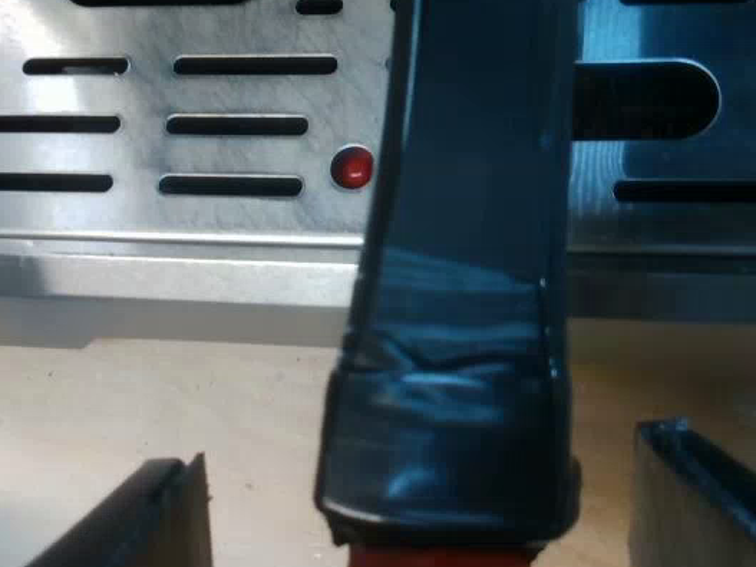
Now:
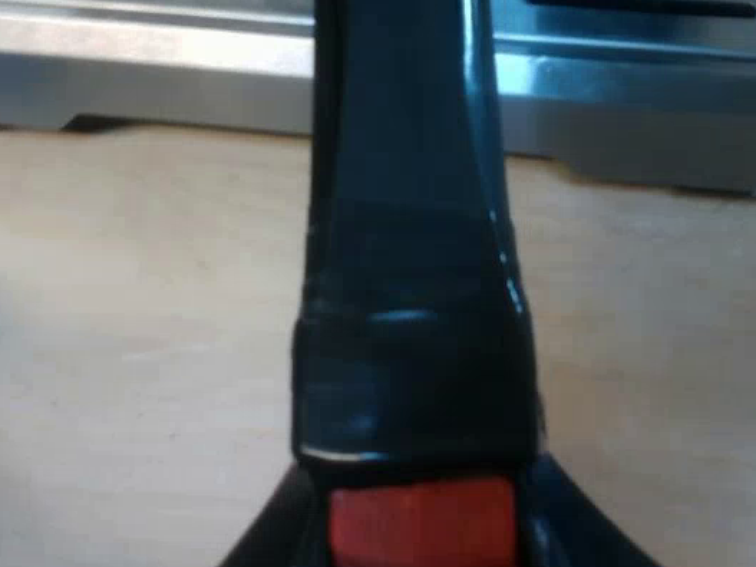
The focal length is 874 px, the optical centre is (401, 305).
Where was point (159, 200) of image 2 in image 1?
[201, 408]
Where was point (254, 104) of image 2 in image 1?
[289, 334]
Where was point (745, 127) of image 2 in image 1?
out of view
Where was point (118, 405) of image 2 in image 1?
out of view
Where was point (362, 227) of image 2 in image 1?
moved
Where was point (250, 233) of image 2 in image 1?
[303, 445]
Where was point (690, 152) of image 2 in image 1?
out of view
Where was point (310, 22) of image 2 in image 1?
[348, 239]
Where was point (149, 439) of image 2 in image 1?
out of view
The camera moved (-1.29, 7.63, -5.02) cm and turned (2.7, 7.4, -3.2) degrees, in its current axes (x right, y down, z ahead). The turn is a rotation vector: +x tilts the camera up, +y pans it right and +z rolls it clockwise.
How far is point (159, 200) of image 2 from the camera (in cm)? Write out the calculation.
Match in image 1: (201, 408)
Lens distortion: small
With the camera's turn undone = (201, 408) rotated by (-2.7, -7.4, 3.2) degrees = (69, 440)
Parallax in y = 440 - 200 = 240 px
Pixels from centre = 440 - 305 = 135 px
Depth = (focal length · move down - pixels from centre · move ahead) / parallax = (874 · 7.63 - 135 · (-5.02)) / 240 = (6668.62 - (-677.7)) / 240 = 7346.32 / 240 = 30.6 cm
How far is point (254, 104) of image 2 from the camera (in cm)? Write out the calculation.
Match in image 1: (289, 334)
Lens distortion: small
With the camera's turn undone = (289, 334) rotated by (-2.7, -7.4, 3.2) degrees = (169, 367)
Parallax in y = 367 - 104 = 263 px
Pixels from centre = 367 - 305 = 62 px
Depth = (focal length · move down - pixels from centre · move ahead) / parallax = (874 · 7.63 - 62 · (-5.02)) / 263 = (6668.62 - (-311.24)) / 263 = 6979.86 / 263 = 26.5 cm
